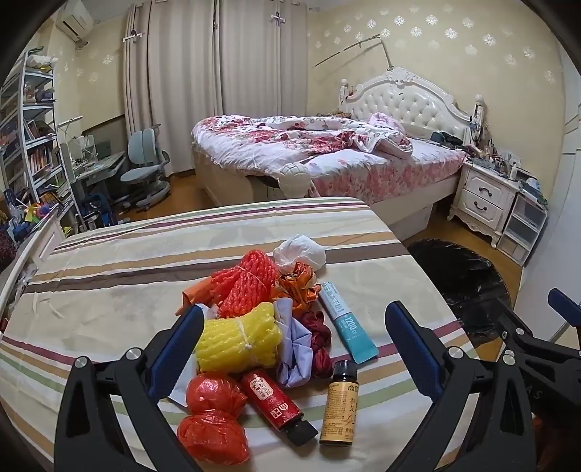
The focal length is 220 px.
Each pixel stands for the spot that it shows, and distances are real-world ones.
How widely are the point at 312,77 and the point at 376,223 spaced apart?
341.5 centimetres

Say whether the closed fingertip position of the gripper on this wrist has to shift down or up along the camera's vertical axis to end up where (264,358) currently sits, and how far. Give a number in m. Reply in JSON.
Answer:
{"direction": "down", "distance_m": 0.050}

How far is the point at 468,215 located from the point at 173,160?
323.1 centimetres

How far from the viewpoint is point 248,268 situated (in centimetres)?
20.5

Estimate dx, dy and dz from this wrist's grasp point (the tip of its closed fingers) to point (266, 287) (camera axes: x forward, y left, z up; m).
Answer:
(0.073, 0.025, -0.006)

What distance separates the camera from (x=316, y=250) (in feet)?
0.83

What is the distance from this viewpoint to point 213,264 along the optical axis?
28.0cm

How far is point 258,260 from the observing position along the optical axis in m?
0.21

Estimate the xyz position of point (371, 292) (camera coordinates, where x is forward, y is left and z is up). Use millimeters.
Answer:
(240, -89, -55)

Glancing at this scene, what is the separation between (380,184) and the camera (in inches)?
34.15

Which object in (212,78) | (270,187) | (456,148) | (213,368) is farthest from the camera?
(212,78)

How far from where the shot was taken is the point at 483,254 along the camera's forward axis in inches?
48.38

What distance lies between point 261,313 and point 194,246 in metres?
0.21

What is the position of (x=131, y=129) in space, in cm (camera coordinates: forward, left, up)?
(181.2, 188.6, 132.9)

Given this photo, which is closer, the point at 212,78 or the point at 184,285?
the point at 184,285

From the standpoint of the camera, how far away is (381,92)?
2.00 meters

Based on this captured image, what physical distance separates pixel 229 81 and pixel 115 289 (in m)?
2.91

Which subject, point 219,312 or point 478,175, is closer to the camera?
point 219,312

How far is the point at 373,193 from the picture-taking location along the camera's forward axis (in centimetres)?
87.6

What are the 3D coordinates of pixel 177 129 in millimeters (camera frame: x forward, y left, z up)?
(2174, 1413, 1399)

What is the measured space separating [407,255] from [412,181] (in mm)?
911

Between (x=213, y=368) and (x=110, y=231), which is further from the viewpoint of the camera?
(x=110, y=231)

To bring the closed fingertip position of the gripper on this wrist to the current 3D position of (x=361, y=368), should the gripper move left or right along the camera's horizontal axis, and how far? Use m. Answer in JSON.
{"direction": "right", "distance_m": 0.060}

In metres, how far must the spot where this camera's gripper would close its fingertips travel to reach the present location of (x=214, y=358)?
0.07

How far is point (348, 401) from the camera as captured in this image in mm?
126

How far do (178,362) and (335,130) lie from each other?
1.25 meters

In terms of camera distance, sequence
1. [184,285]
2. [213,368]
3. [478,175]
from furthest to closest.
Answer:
[478,175], [184,285], [213,368]
